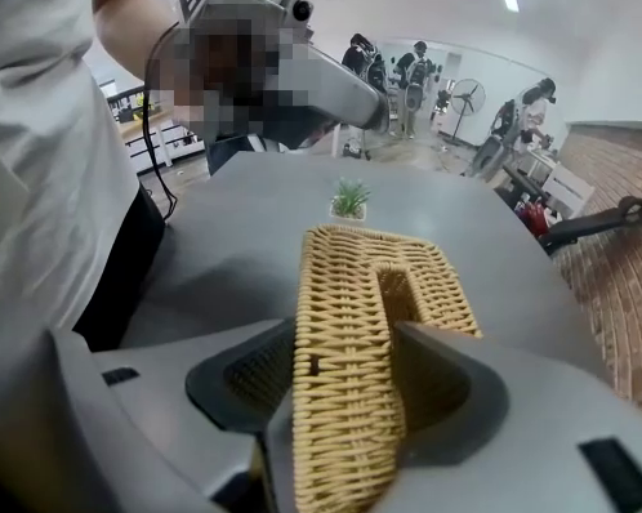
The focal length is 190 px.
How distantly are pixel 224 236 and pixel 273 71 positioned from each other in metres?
0.254

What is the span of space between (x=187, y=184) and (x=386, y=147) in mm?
2820

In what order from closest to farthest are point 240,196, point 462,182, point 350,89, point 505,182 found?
1. point 350,89
2. point 240,196
3. point 462,182
4. point 505,182

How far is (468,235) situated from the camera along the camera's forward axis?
314mm

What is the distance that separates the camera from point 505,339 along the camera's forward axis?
18.6 centimetres

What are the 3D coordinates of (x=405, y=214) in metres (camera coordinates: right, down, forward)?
(0.163, -0.079, 0.346)

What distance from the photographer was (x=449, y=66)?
2.467m

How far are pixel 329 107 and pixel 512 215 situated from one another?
58.1 centimetres

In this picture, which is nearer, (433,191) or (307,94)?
(307,94)

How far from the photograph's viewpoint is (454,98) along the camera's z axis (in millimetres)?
2776

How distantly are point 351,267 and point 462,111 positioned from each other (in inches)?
201.27

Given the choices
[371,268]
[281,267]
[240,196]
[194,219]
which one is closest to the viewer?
[371,268]

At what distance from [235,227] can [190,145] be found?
274.2cm

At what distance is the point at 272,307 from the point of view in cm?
22.6

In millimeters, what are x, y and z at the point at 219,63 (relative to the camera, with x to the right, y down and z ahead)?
(-79, -134, 93)

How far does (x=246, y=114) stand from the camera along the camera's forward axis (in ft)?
0.445

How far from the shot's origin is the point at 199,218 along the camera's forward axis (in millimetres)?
317

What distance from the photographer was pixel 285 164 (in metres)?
0.463

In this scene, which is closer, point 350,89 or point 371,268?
point 350,89

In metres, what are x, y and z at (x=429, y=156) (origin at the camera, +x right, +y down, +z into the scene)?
(1.774, -1.617, 2.610)

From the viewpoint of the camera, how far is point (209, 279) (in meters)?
0.244

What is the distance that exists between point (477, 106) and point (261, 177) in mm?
4930

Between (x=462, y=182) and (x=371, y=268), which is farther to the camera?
(x=462, y=182)
